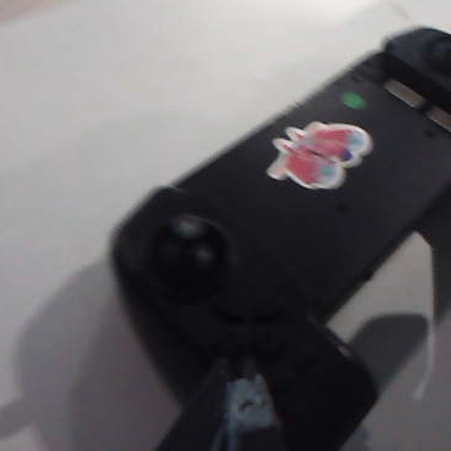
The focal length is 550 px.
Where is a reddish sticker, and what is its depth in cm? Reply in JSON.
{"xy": [315, 158], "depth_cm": 23.6}
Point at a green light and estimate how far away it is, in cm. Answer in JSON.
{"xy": [353, 99], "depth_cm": 26.3}
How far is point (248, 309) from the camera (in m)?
0.179
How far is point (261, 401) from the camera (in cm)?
8.3
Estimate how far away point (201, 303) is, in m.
0.176
